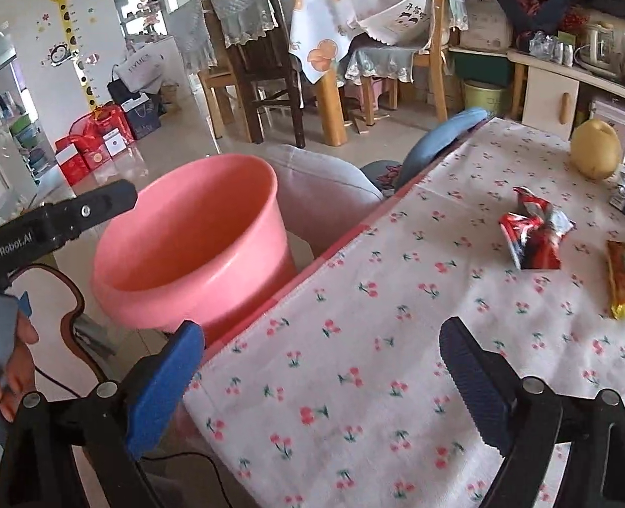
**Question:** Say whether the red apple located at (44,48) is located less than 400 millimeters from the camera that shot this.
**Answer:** I don't see any red apple in this image.

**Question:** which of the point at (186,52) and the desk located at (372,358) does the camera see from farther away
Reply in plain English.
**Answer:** The point at (186,52) is deeper.

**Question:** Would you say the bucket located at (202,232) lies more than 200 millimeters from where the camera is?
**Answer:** yes

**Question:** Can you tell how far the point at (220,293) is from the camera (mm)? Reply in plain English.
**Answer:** The depth is 225 millimeters.

